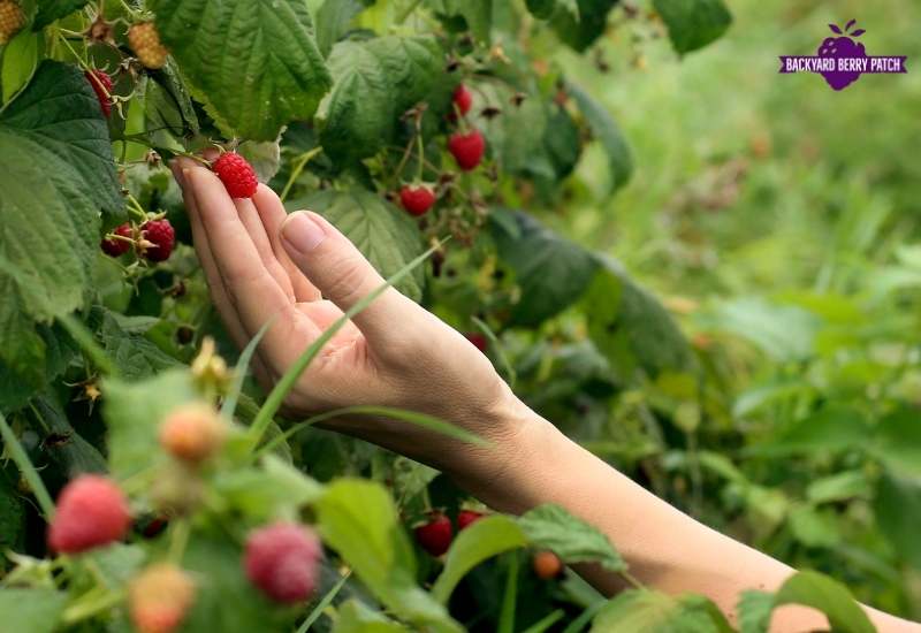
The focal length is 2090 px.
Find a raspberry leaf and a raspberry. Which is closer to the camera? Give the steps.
Raspberry leaf: at (373, 231), depth ~ 98.8 cm
Raspberry: at (283, 561), depth ~ 58.8 cm
Comparison: 58.8 < 98.8
Closer to the camera: raspberry
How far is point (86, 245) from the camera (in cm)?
77.6
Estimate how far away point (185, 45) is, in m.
0.82
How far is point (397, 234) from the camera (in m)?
1.00
